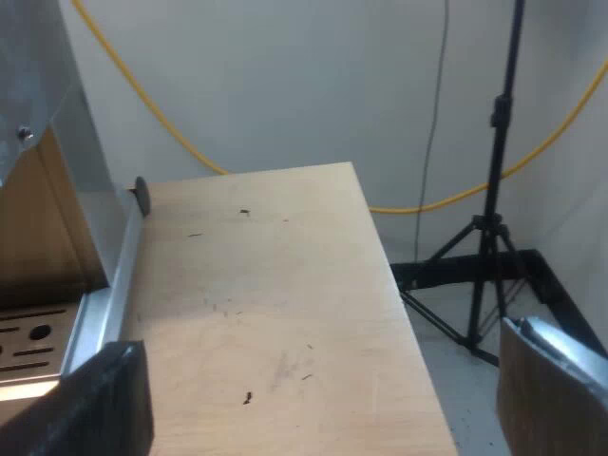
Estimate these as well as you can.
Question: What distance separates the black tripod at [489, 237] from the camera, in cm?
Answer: 127.7 cm.

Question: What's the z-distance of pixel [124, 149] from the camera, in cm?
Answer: 125.1 cm.

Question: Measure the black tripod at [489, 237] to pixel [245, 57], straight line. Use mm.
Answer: 646 mm.

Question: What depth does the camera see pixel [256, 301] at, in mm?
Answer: 611 mm.

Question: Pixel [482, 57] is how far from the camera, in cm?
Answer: 125.7 cm.

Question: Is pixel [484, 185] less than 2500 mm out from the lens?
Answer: Yes.

